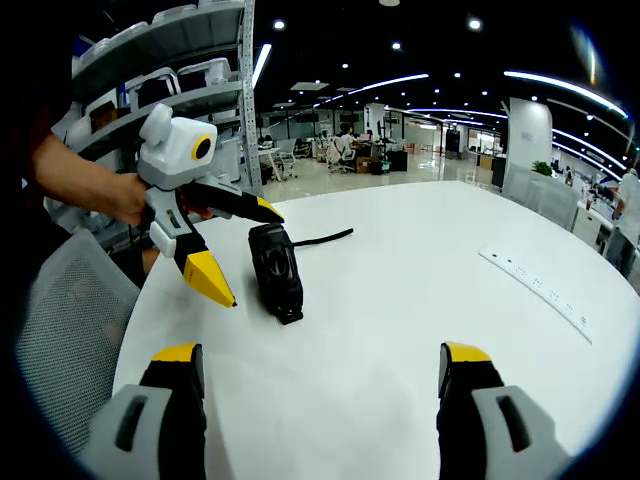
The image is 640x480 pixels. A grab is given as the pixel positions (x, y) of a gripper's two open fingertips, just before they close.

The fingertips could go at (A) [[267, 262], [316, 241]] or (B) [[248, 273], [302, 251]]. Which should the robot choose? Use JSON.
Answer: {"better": "B", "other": "finger_hits_object"}

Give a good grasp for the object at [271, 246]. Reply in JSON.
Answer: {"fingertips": [[248, 272], [302, 252]]}

